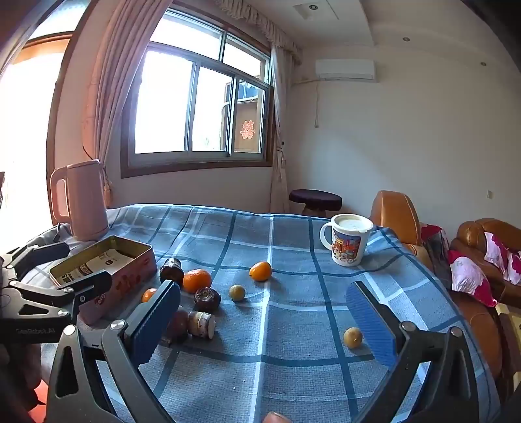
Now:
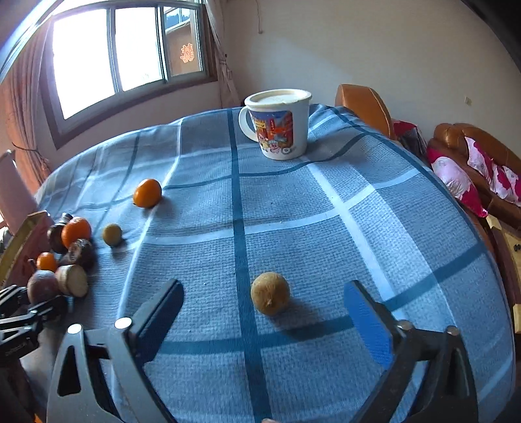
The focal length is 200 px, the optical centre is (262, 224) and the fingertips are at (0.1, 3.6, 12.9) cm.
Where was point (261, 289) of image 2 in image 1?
[352, 334]
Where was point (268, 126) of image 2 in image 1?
[344, 243]
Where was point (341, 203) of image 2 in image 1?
[384, 298]
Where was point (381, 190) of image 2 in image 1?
[407, 292]
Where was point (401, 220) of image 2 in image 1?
[415, 307]
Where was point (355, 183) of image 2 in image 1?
[392, 287]
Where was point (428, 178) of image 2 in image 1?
[434, 284]
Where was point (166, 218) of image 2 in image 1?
[279, 292]
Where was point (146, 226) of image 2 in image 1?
[265, 294]
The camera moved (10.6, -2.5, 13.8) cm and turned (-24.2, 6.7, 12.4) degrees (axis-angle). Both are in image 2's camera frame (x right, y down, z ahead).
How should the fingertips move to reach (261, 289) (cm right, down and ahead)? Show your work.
Match in image 1: (352, 334)
Lens distortion: too large to triangulate
Estimated depth ≈ 12.2 cm
Right of the camera = (x − centre x) × depth / focal length = (261 − 262) × 12.2 / 200 = -0.1 cm
Down from the camera = (y − centre y) × depth / focal length = (289 − 224) × 12.2 / 200 = 4.0 cm
Offset = (right, down, depth) − fingertips = (-0.1, 4.0, 12.2) − (0.1, 3.6, 12.9) = (-0.2, 0.4, -0.7) cm
Between the fingers? yes
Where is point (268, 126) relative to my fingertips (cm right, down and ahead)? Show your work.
Match in image 1: (344, 243)
Lens distortion: too large to triangulate
Estimated depth ≈ 25.4 cm
Right of the camera ≈ 0.7 cm
Down from the camera ≈ -13.5 cm
Offset = (right, down, depth) − fingertips = (0.7, -13.5, 25.4) − (0.1, 3.6, 12.9) = (0.6, -17.1, 12.5) cm
Between the fingers? no
